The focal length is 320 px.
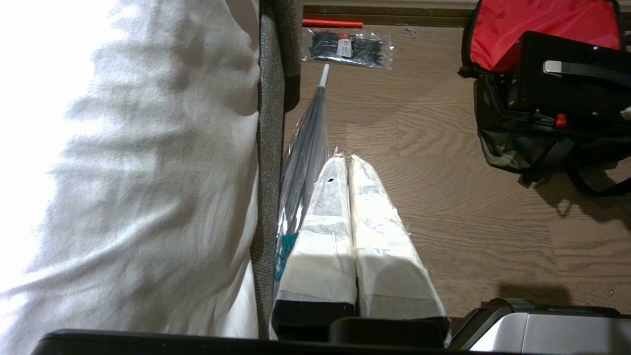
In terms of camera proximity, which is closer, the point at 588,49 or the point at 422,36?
the point at 588,49

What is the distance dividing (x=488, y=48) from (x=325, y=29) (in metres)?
0.408

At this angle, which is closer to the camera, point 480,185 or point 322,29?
point 480,185

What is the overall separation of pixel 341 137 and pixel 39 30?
64.3cm

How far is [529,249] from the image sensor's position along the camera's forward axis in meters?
0.668

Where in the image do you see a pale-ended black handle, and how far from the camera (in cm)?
[587, 71], 59.6 cm

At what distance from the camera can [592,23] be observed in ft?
2.383

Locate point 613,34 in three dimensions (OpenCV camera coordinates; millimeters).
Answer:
(667, -330, 713)

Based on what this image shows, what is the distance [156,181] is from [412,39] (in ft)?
2.701

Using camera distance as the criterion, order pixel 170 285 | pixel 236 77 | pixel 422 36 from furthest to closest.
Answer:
pixel 422 36
pixel 236 77
pixel 170 285

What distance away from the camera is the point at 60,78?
133mm

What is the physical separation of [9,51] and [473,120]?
0.805 m

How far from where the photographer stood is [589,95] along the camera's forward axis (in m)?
0.597

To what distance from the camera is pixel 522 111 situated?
62.6 cm

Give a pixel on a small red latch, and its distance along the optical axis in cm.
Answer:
[560, 120], 60.1 cm

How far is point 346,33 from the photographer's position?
2.729 feet

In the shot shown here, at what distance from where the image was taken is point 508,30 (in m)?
0.756

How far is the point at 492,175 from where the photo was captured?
2.345 feet

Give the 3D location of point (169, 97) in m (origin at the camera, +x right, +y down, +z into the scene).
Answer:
(-0.083, -0.047, 0.177)
